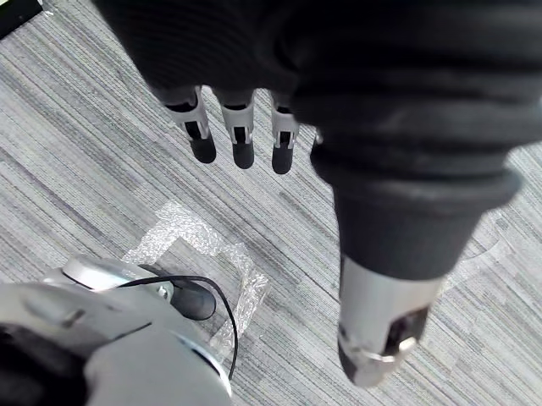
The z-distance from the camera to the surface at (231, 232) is 57.8 cm.
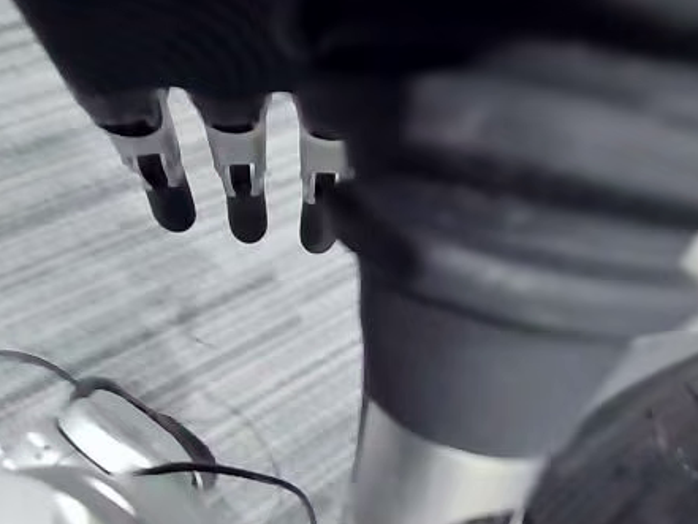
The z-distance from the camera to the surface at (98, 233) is 60.0 cm.
